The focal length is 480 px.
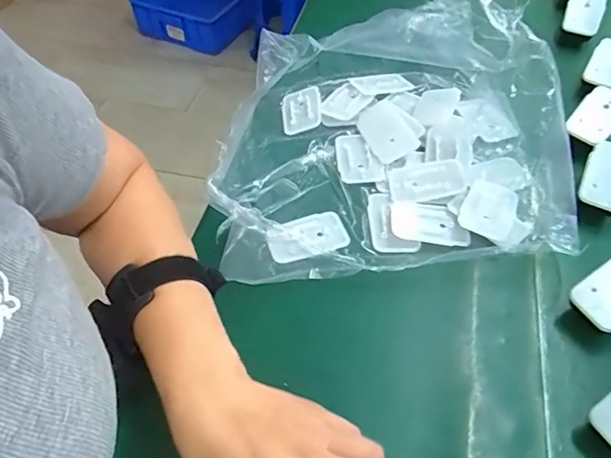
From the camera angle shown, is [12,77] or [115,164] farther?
[115,164]

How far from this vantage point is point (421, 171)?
1.464 feet

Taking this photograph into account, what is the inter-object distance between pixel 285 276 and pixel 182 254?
89 millimetres

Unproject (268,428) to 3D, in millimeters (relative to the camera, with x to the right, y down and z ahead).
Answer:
(-21, 115, 272)

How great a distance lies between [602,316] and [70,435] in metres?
0.349

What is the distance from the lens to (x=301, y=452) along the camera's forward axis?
26.2 centimetres

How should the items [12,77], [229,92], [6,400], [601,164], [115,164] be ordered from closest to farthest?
[6,400] → [12,77] → [115,164] → [601,164] → [229,92]

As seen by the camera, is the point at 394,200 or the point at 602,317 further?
the point at 394,200

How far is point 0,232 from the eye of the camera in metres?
0.208

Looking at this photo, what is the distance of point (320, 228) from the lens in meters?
0.426

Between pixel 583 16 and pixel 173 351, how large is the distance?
1.951 ft

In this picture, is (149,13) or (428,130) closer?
(428,130)

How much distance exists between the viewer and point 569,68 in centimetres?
57.4

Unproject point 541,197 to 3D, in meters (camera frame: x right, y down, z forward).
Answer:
(0.182, -0.024, 0.364)

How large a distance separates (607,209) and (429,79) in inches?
9.70

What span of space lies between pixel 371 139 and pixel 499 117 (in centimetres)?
13.4

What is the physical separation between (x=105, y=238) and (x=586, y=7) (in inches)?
23.07

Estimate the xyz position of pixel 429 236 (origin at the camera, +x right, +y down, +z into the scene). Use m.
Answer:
(0.108, 0.007, 0.413)

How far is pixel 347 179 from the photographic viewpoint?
1.511 ft

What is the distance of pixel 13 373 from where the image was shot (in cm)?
18.9

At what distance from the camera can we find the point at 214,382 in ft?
0.941

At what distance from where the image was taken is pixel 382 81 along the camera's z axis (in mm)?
539

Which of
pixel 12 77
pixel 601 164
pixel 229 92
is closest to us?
pixel 12 77
